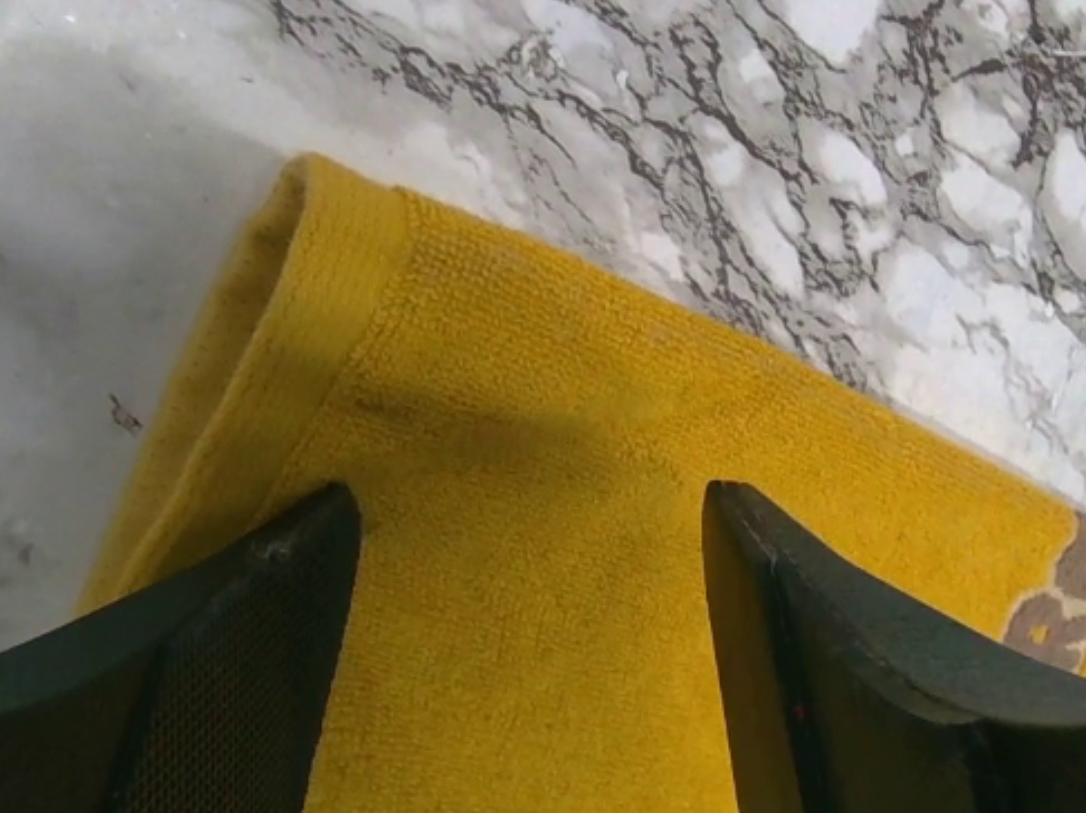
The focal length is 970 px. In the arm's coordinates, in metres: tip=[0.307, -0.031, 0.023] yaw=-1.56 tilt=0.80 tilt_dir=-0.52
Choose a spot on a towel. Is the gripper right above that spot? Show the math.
Towel: at (427, 365)
Where the gripper would land: (497, 484)
Offset right in the image ~ -0.014 m
Offset up in the image ~ 0.022 m
Image right, in the arm's axes = (cos(yaw), sin(yaw)) = (cos(-1.56), sin(-1.56)) = (0.011, -1.000)
Image up, in the arm's axes = (-sin(yaw), cos(yaw)) = (1.000, 0.011)
Move = offset right * image right + offset up * image up = -0.014 * (0.011, -1.000) + 0.022 * (1.000, 0.011) = (0.022, 0.014) m
Goal = tip + move = (0.307, -0.031) + (0.022, 0.014) = (0.329, -0.017) m
Length of the move = sqrt(0.022**2 + 0.014**2) = 0.026 m
Lined up (within 0.02 m)? 0.026 >= 0.02, so no
